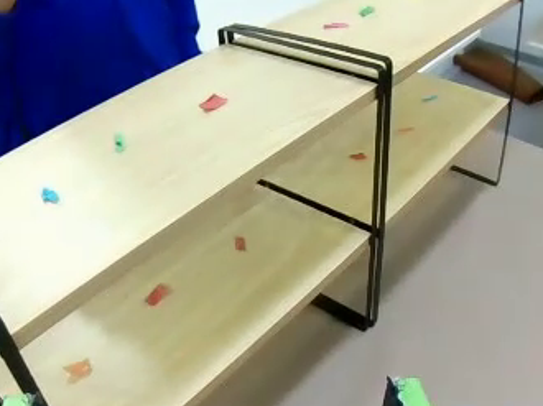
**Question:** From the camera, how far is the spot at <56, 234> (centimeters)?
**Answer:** 38.8 cm

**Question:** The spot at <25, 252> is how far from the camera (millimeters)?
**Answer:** 372 mm

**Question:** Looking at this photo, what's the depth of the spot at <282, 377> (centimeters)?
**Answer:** 69.4 cm

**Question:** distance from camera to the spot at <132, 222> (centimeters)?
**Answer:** 39.3 cm

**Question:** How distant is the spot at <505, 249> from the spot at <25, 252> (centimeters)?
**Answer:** 71.0 cm

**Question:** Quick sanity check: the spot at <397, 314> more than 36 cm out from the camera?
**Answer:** yes

